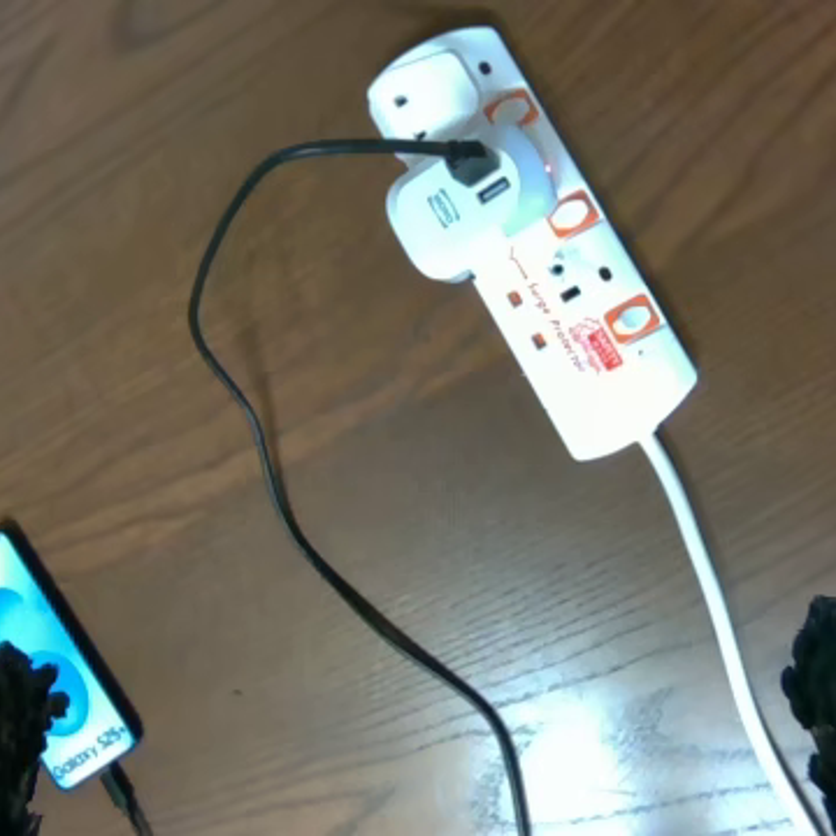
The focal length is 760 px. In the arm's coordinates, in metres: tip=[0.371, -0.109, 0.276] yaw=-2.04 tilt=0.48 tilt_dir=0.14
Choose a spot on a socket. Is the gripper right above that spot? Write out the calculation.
Socket: pixel (570, 305)
Where the gripper would land: (559, 467)
Error right in the image ≈ 0.005 m
Error up in the image ≈ 0.076 m
Image right, in the arm's axes = (cos(yaw), sin(yaw)) = (cos(-2.04), sin(-2.04)) = (-0.452, -0.892)
Image up, in the arm's axes = (-sin(yaw), cos(yaw)) = (0.892, -0.452)
Move = error right × image right + error up × image up = 0.005 × (-0.452, -0.892) + 0.076 × (0.892, -0.452) = (0.066, -0.039) m
Target = tip + move = (0.371, -0.109) + (0.066, -0.039) = (0.437, -0.148) m
Length of the move = √(0.066² + (-0.039)²) = 0.077 m
Lined up (within 0.02 m)? 0.077 ≥ 0.02, so no
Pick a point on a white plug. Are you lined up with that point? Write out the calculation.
White plug: pixel (447, 214)
Where the gripper would land: (559, 467)
Error right in the image ≈ -0.043 m
Error up in the image ≈ 0.111 m
Image right, in the arm's axes = (cos(yaw), sin(yaw)) = (cos(-2.04), sin(-2.04)) = (-0.452, -0.892)
Image up, in the arm's axes = (-sin(yaw), cos(yaw)) = (0.892, -0.452)
Move = error right × image right + error up × image up = -0.043 × (-0.452, -0.892) + 0.111 × (0.892, -0.452) = (0.118, -0.012) m
Target = tip + move = (0.371, -0.109) + (0.118, -0.012) = (0.489, -0.121) m
Length of the move = √(0.118² + (-0.012)²) = 0.119 m
Lined up (within 0.02 m)? 0.119 ≥ 0.02, so no
